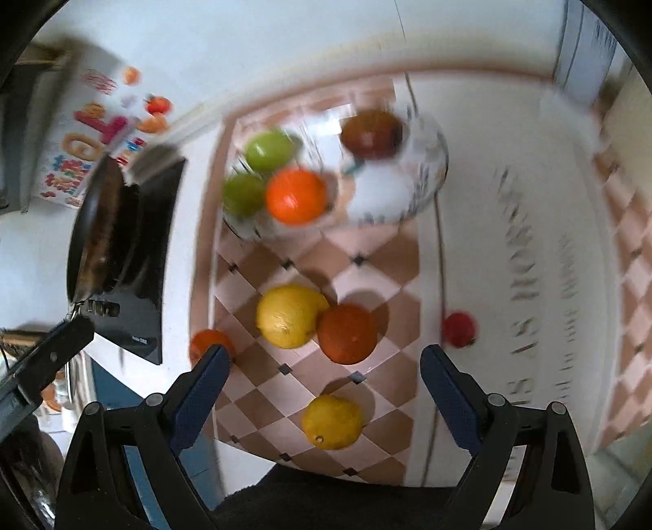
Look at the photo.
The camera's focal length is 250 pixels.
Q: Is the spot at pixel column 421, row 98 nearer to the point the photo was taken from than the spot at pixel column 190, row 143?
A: yep
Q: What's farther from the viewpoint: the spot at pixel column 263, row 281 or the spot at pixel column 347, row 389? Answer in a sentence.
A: From the camera's viewpoint, the farther of the spot at pixel column 263, row 281 and the spot at pixel column 347, row 389 is the spot at pixel column 263, row 281.
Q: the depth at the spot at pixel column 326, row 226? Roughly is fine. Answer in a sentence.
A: The spot at pixel column 326, row 226 is at a depth of 25 cm.
